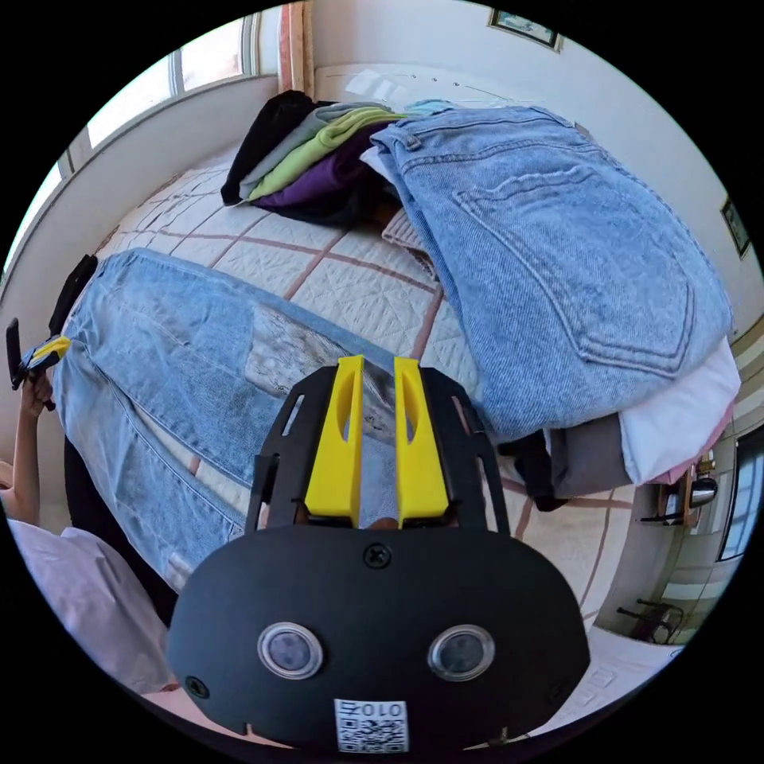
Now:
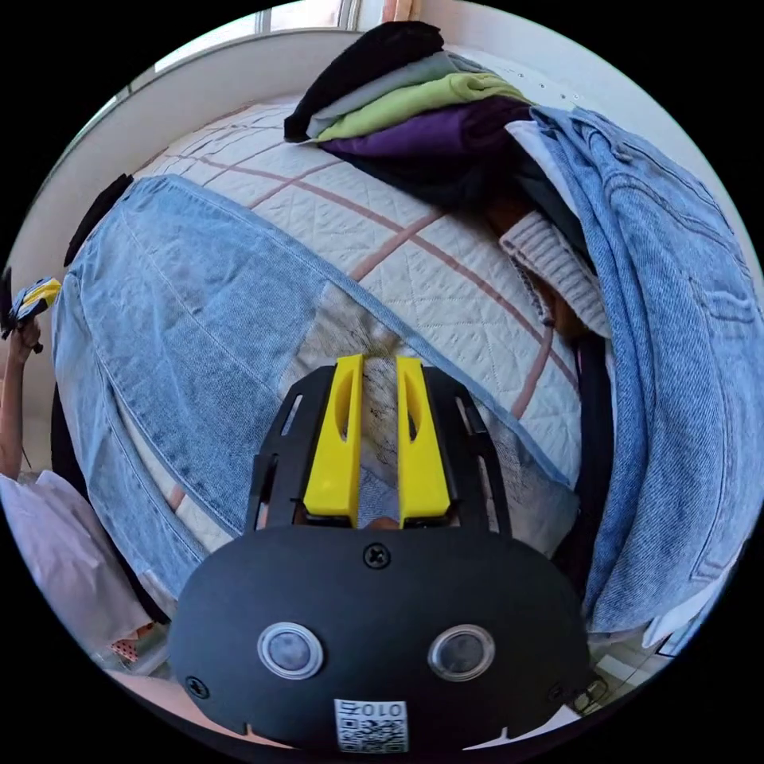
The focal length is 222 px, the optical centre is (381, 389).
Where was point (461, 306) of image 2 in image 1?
[365, 286]
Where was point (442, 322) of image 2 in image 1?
[354, 298]
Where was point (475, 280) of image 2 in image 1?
[374, 267]
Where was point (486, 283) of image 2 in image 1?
[382, 267]
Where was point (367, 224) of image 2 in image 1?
[295, 254]
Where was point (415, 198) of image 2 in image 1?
[325, 227]
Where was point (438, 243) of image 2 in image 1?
[345, 252]
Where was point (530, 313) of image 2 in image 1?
[422, 276]
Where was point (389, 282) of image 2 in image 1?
[315, 286]
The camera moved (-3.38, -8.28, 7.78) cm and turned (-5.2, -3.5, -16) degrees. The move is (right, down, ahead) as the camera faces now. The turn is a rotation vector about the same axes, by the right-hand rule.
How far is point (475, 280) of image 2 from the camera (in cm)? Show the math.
Match in image 1: (374, 267)
Lens distortion: too large to triangulate
Depth ≈ 18.9 cm
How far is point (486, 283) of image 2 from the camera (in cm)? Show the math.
Match in image 1: (382, 267)
Lens distortion: too large to triangulate
Depth ≈ 19.0 cm
